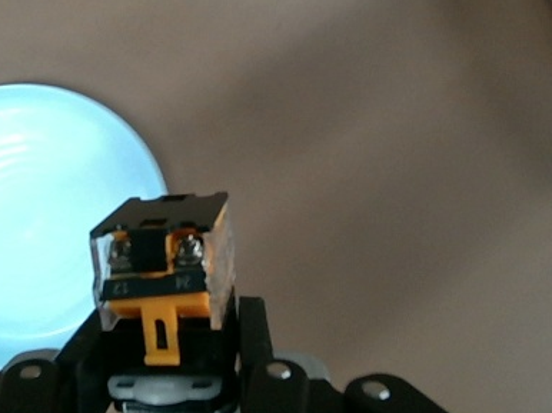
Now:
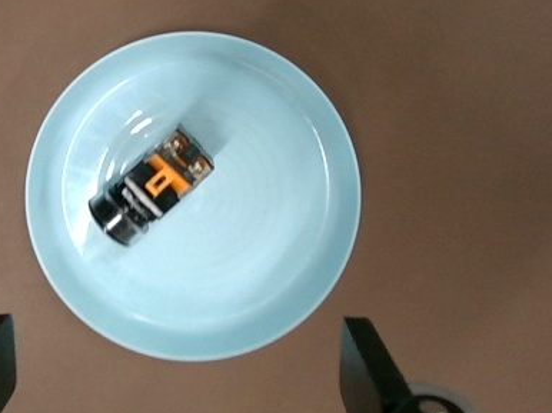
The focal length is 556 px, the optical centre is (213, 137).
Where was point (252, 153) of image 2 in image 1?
[87, 204]
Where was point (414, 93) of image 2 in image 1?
[229, 196]
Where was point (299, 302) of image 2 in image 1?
hidden
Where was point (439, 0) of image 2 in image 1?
[268, 132]
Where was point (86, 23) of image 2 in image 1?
out of view
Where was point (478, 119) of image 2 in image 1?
[271, 230]
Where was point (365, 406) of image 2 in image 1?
on the gripper
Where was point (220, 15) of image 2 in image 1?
[99, 86]
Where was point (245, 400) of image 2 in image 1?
out of view
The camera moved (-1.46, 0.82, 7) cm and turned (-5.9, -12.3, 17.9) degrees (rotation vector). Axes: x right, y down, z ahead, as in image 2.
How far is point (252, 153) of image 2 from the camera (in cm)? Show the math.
In image 1: (87, 204)
Lens distortion: small
With the camera's turn undone = (87, 204) rotated by (5.9, 12.3, -17.9) degrees = (224, 162)
Parallax in x = 224 - 252 = -28 px
Pixels from centre = 224 - 213 = 11 px
Depth = (focal length * move right - pixels from centre * move ahead) / parallax = (556 * (-1.46) - 11 * 7) / (-28) = (-811.76 - 77) / (-28) = -888.76 / (-28) = 31.7 cm
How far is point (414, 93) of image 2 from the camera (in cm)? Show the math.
In image 1: (229, 196)
Lens distortion: small
With the camera's turn undone = (229, 196) rotated by (5.9, 12.3, -17.9) degrees = (358, 113)
Parallax in x = 358 - 414 = -56 px
Pixels from centre = 358 - 213 = 145 px
Depth = (focal length * move right - pixels from centre * move ahead) / parallax = (556 * (-1.46) - 145 * 7) / (-56) = (-811.76 - 1015) / (-56) = -1826.76 / (-56) = 32.6 cm
